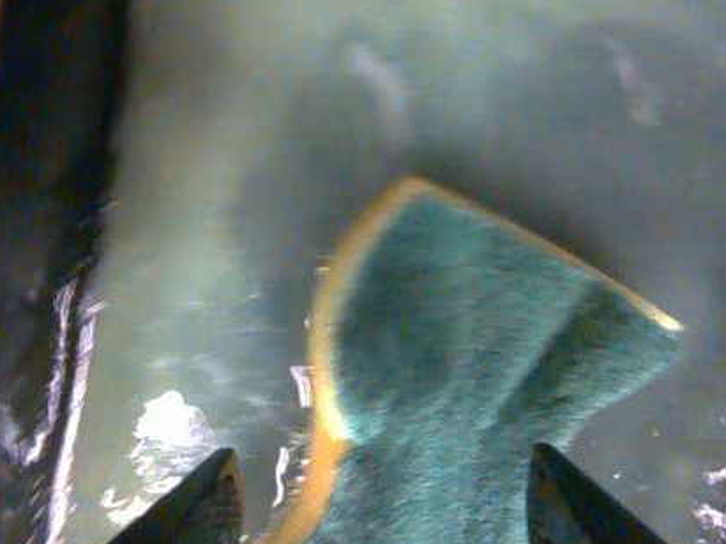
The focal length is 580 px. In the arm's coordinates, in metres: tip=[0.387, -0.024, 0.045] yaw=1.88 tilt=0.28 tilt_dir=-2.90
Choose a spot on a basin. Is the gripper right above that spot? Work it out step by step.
Basin: pixel (529, 99)
Going straight down, the gripper lands at: (380, 379)
Offset right in the image ≈ 0.034 m
Offset up in the image ≈ 0.068 m
Image right, in the arm's axes = (cos(yaw), sin(yaw)) = (cos(1.88), sin(1.88)) = (-0.304, 0.953)
Image up, in the arm's axes = (-sin(yaw), cos(yaw)) = (-0.953, -0.304)
Move = offset right * image right + offset up * image up = 0.034 * (-0.304, 0.953) + 0.068 * (-0.953, -0.304) = (-0.075, 0.012) m
Target = tip + move = (0.387, -0.024) + (-0.075, 0.012) = (0.312, -0.012) m
Length of the move = sqrt((-0.075)^2 + 0.012^2) = 0.076 m
Lined up (within 0.02 m)? 0.076 >= 0.02, so no
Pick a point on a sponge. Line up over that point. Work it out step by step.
Sponge: pixel (476, 380)
Going straight down, the gripper lands at: (380, 379)
Offset right in the image ≈ 0.023 m
Offset up in the image ≈ 0.000 m
Image right, in the arm's axes = (cos(yaw), sin(yaw)) = (cos(1.88), sin(1.88)) = (-0.304, 0.953)
Image up, in the arm's axes = (-sin(yaw), cos(yaw)) = (-0.953, -0.304)
Move = offset right * image right + offset up * image up = 0.023 * (-0.304, 0.953) + 0.000 * (-0.953, -0.304) = (-0.007, 0.022) m
Target = tip + move = (0.387, -0.024) + (-0.007, 0.022) = (0.380, -0.002) m
Length of the move = sqrt((-0.007)^2 + 0.022^2) = 0.023 m
Lined up already (within 0.02 m)? 0.023 >= 0.02, so no
